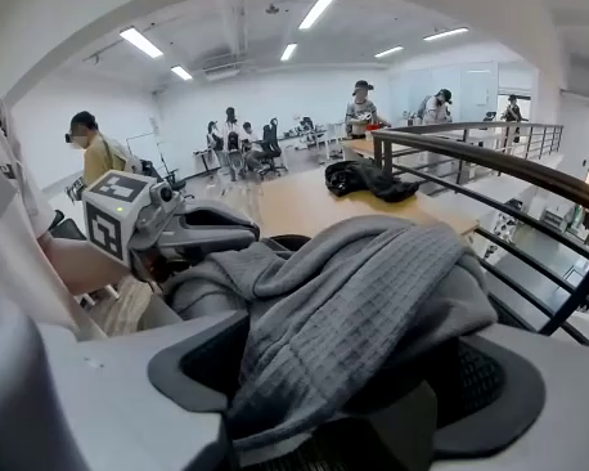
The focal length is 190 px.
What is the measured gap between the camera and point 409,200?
87.8cm

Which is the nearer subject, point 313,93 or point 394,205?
point 394,205

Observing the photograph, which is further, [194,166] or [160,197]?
[194,166]

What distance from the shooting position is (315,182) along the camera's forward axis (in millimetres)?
1317

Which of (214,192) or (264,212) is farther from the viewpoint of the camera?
(214,192)

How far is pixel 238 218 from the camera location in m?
0.237

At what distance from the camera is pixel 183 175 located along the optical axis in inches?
223.92

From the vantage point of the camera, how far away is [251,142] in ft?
14.371

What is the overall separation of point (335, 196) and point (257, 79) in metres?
5.694

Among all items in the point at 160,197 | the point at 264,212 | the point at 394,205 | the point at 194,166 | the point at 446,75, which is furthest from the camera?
the point at 194,166

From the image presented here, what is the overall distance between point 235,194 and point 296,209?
3180 mm

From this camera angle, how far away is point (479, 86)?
260.9cm

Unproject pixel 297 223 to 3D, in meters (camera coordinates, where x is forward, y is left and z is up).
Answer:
(0.942, -0.014, 0.058)

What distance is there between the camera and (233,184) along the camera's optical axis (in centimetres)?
443.1

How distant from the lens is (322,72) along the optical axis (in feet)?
15.570

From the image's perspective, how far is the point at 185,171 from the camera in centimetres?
565.0

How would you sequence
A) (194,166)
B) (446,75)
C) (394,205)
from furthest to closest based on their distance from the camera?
(194,166), (446,75), (394,205)

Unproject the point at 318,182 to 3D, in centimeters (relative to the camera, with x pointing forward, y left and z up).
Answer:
(130.8, -15.9, 37.0)

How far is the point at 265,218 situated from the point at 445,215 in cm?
91.0

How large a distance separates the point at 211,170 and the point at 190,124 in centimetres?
151.5

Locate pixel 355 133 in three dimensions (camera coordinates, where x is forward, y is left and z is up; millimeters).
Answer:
(2468, -843, 1479)

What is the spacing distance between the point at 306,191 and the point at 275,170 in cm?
372.7

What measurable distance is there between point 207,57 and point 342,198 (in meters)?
5.822
